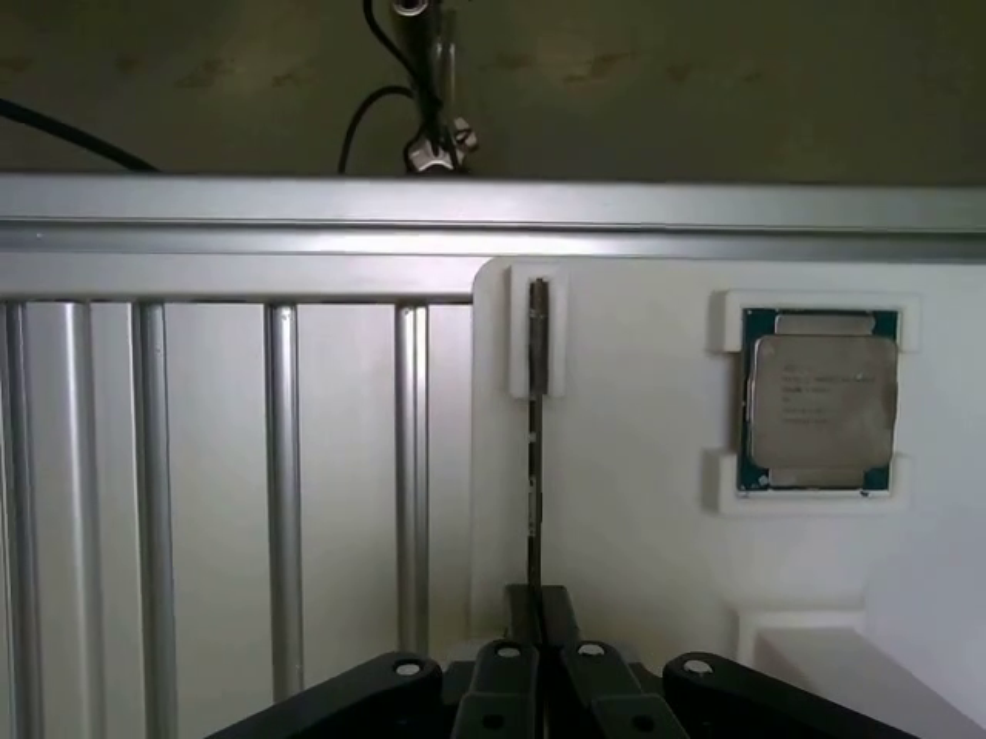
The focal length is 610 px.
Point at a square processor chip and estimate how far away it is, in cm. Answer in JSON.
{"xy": [820, 368], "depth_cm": 16.8}
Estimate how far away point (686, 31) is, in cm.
103.7
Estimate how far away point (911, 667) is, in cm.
18.7
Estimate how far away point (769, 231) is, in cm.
19.0
